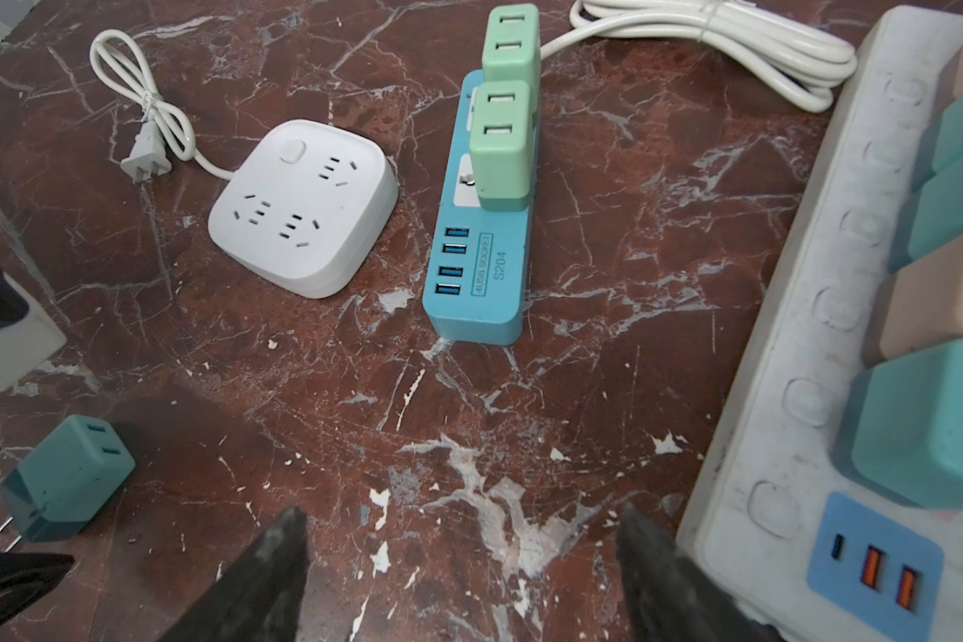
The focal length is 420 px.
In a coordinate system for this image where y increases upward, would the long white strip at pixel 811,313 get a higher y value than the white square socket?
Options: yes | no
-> no
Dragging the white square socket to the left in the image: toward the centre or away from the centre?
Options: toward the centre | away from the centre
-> away from the centre
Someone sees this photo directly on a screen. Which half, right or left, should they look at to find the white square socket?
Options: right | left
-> left
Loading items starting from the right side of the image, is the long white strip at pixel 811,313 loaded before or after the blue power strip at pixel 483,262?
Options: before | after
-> before
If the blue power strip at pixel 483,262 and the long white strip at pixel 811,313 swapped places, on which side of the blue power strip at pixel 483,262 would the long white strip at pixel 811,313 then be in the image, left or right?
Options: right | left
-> left
